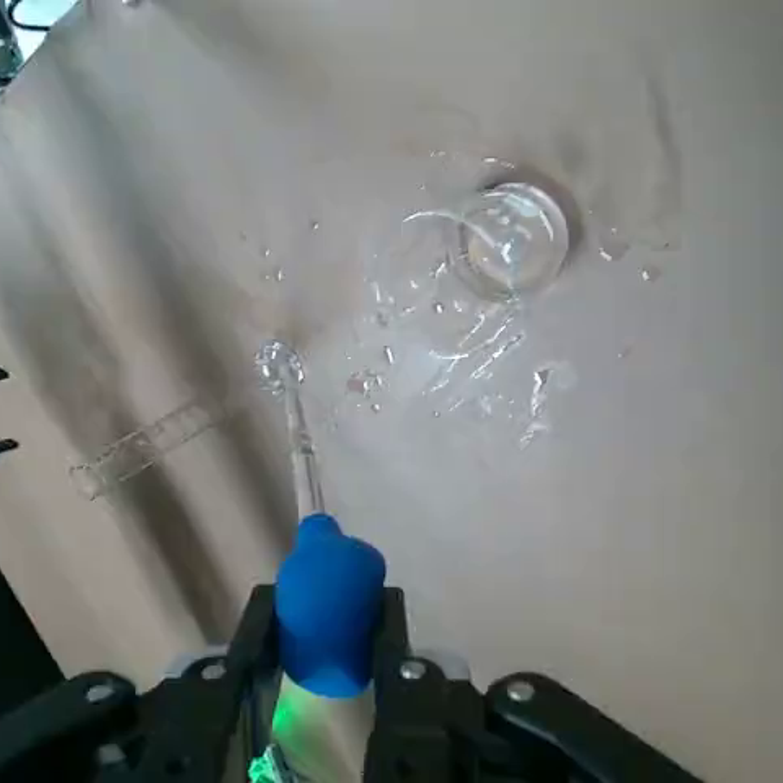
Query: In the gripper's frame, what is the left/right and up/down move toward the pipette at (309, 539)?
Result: 0.2 in left and 0.8 in up.
